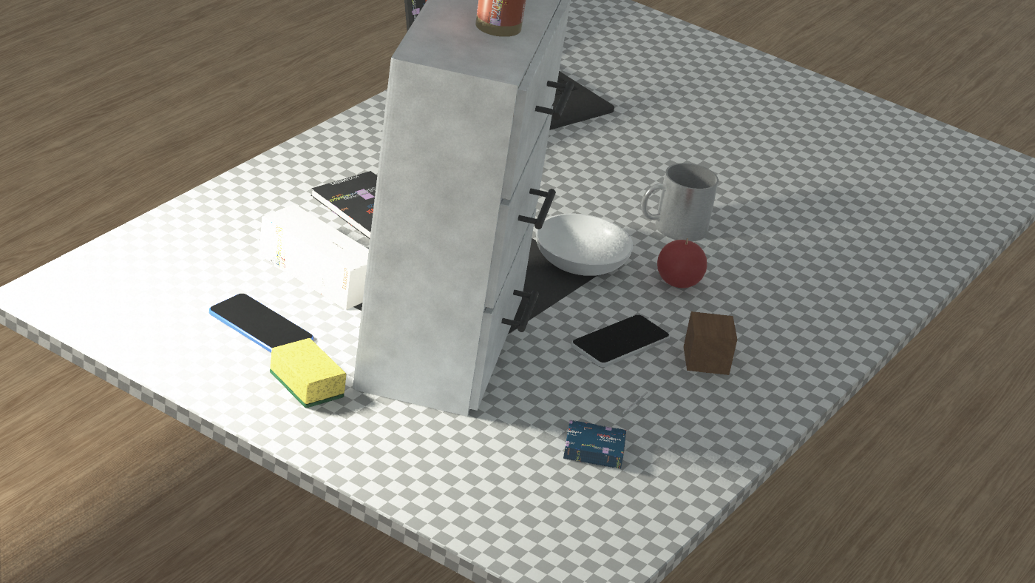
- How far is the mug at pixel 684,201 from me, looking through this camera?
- roughly 3.37 meters
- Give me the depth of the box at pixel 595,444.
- roughly 2.86 meters
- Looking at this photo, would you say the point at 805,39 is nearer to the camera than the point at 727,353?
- no
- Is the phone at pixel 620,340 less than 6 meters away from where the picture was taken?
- yes
